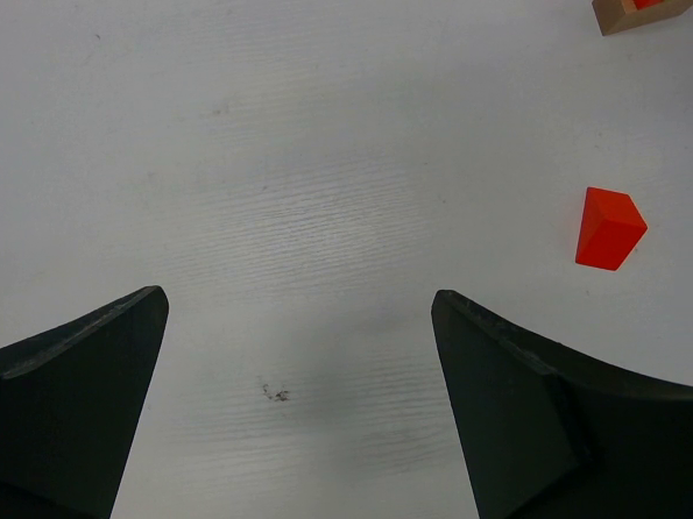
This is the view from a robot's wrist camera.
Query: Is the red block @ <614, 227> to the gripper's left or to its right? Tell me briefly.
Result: My answer: right.
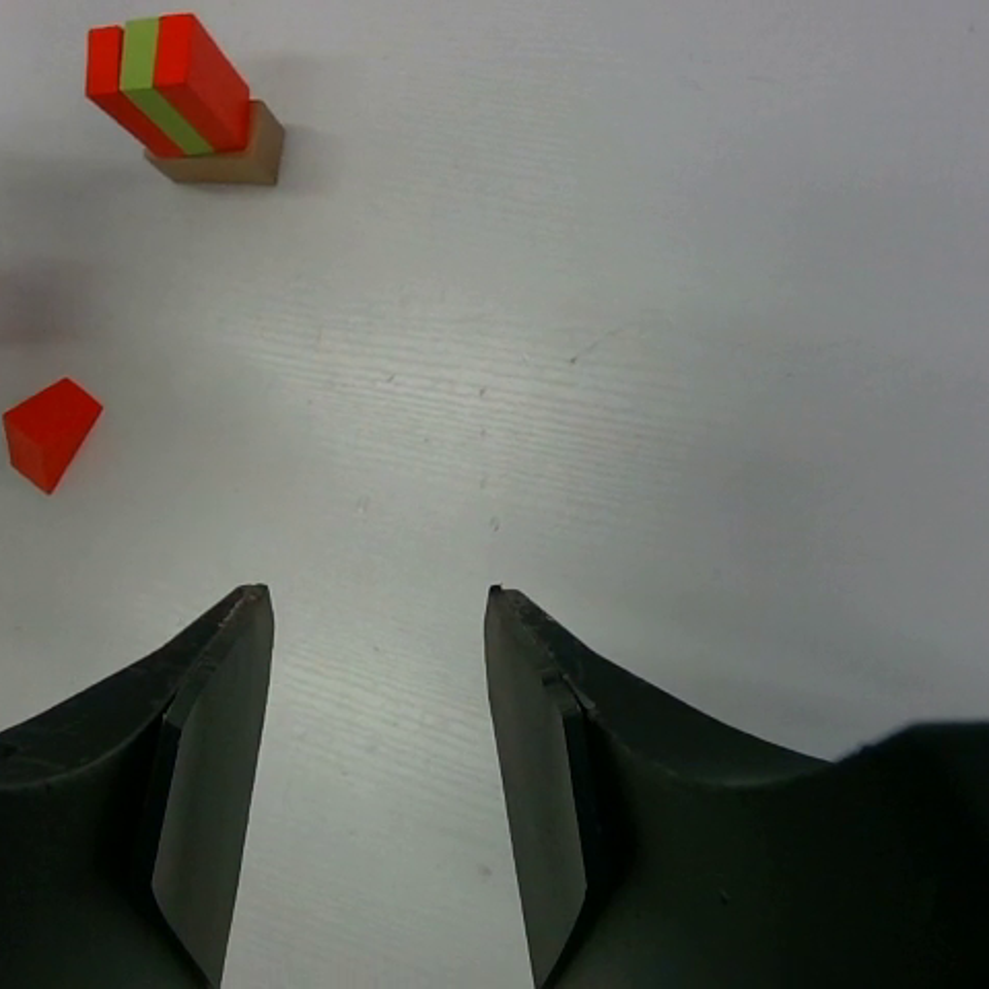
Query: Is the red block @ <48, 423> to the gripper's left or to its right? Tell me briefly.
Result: My answer: left.
